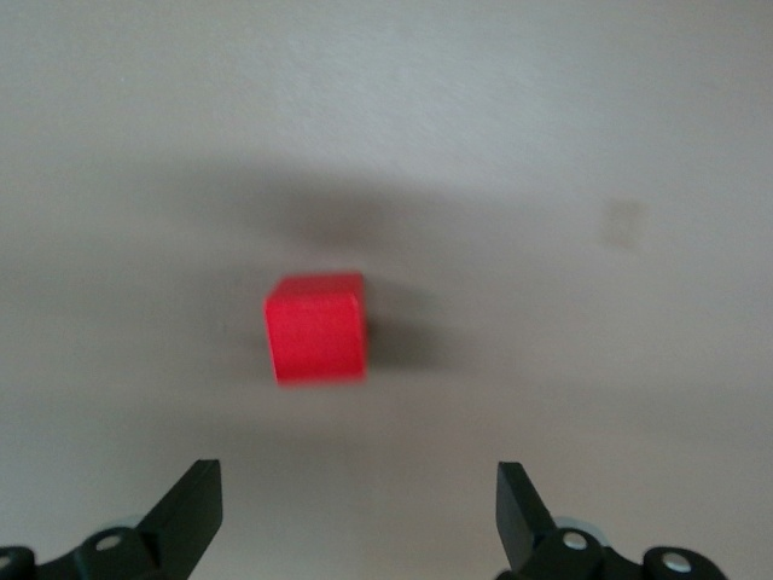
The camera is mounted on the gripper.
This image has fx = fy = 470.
Along its own axes, the gripper should go toward the red block @ x=315, y=311 by 28 millimeters left and 48 millimeters up.
